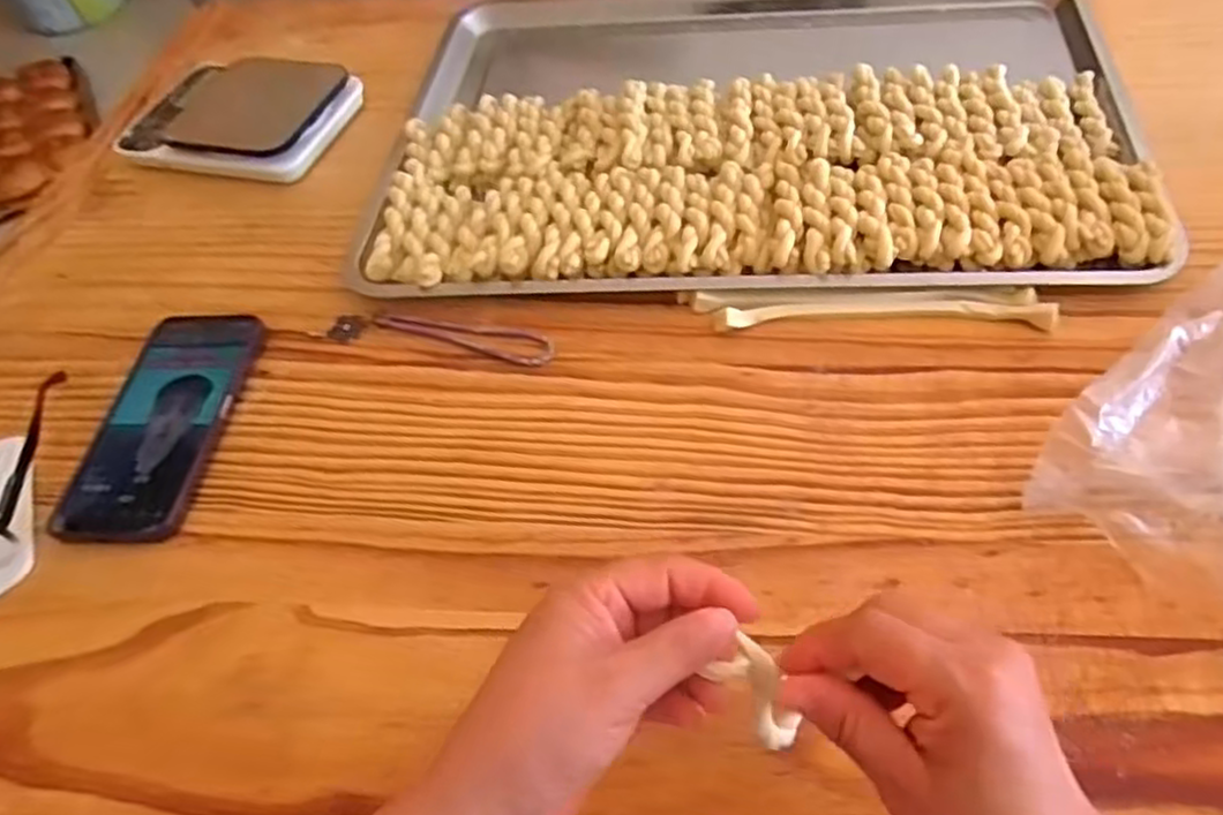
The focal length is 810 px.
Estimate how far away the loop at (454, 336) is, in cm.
53.7
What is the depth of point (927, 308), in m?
0.51
